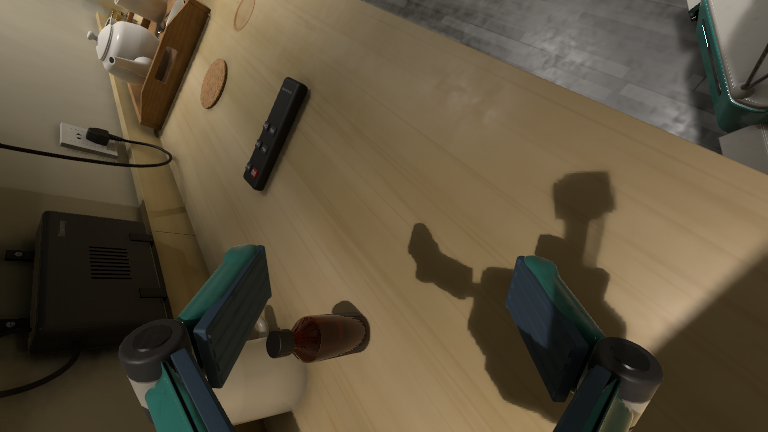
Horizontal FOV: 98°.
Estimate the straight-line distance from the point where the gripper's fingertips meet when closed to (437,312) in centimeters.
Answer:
15.9

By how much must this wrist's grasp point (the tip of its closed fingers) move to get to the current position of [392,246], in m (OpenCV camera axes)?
(0.006, 0.005, 0.183)

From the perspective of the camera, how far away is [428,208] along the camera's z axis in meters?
0.299

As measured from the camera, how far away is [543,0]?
1.045 meters

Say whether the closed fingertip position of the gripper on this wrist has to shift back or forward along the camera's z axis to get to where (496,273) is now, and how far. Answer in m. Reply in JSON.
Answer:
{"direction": "forward", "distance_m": 0.117}

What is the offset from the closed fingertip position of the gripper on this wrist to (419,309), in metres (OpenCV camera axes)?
(0.028, 0.057, 0.154)

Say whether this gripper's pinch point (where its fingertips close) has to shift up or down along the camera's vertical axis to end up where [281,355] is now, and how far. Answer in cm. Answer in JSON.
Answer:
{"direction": "down", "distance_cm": 8.3}

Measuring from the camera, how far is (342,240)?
0.361 m

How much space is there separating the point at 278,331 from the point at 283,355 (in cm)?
1.8

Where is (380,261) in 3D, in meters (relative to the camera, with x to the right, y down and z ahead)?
(-0.003, 0.044, 0.323)

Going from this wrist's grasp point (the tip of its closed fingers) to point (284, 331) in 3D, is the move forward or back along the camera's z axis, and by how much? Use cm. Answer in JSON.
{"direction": "forward", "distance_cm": 12.7}

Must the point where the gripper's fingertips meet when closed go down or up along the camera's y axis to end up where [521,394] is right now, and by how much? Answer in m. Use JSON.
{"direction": "down", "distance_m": 0.098}

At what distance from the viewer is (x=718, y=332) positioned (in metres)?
0.175

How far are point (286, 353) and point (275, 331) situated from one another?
0.062 feet

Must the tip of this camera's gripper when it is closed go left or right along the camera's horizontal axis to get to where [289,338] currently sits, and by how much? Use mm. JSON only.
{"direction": "left", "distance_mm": 75}

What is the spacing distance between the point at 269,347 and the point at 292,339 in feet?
0.061

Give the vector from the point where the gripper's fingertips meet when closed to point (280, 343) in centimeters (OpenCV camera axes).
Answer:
(-8.0, 7.3, 11.7)

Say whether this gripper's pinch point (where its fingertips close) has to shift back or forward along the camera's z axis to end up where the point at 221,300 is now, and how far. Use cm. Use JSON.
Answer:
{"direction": "back", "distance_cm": 3.4}

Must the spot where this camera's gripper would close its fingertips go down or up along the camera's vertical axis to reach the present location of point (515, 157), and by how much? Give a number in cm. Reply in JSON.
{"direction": "up", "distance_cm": 6.8}

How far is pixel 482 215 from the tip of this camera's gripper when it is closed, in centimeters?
15.4
